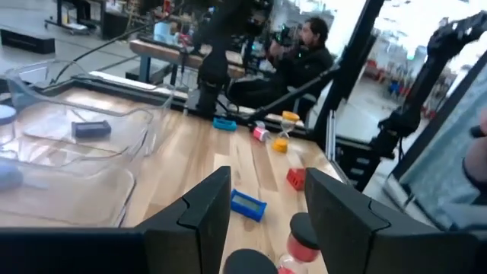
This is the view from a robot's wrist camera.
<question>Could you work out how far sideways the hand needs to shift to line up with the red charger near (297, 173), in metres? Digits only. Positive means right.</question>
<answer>0.093</answer>
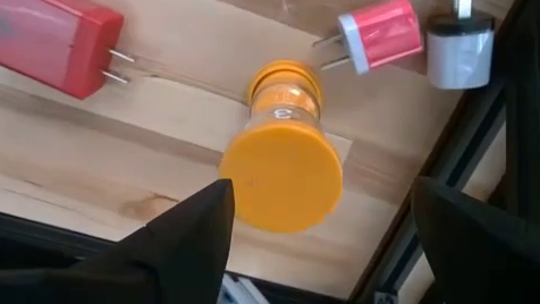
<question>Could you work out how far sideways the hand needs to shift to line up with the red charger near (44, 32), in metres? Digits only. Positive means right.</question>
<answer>-0.131</answer>
